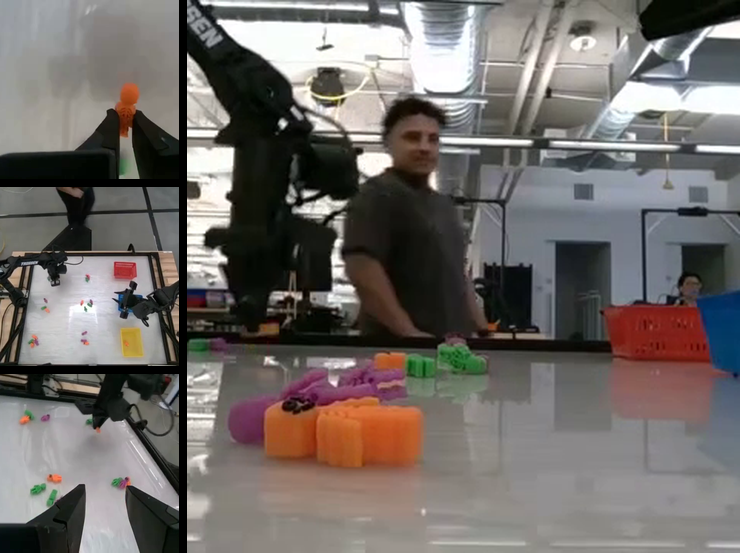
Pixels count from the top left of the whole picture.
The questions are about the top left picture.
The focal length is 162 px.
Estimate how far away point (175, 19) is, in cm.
10.5
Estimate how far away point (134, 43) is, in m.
0.109
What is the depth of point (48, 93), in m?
0.120
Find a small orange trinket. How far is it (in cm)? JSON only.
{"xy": [125, 107], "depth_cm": 9.9}
